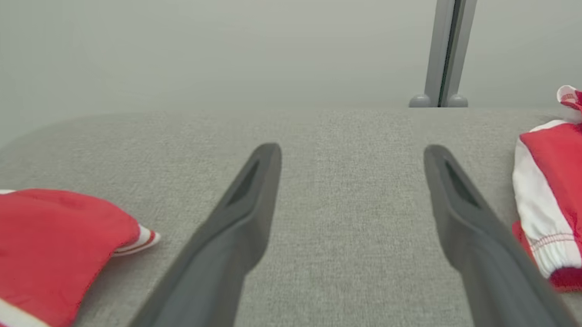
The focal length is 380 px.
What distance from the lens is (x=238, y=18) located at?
0.61 m

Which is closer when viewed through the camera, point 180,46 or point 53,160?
point 53,160

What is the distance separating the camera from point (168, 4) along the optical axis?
614 mm

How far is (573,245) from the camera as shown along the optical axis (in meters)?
0.17

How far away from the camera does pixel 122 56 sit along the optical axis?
679 mm

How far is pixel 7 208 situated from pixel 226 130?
0.18 meters

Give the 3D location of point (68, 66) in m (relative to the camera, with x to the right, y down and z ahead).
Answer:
(-0.376, -0.169, 0.703)

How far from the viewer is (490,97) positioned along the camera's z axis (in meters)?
0.64

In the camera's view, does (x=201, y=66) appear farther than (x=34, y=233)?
Yes

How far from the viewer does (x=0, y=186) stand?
1.107ft

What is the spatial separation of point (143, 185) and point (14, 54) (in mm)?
568

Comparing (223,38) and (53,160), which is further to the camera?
(223,38)

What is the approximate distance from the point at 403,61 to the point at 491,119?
301 millimetres

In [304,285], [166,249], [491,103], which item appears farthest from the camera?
[491,103]

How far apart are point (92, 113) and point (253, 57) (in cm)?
32.6

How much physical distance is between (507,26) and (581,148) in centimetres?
40.7

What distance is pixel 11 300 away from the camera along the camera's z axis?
0.670 ft

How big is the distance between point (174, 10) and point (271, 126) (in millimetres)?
363

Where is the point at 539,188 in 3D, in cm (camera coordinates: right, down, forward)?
(15.5, 1.7, 21.4)

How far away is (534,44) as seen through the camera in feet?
1.87

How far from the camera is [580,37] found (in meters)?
0.55

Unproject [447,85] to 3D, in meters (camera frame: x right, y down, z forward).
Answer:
(0.285, -0.143, 0.648)

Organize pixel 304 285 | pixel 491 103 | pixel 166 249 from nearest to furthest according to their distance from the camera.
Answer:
pixel 304 285 < pixel 166 249 < pixel 491 103
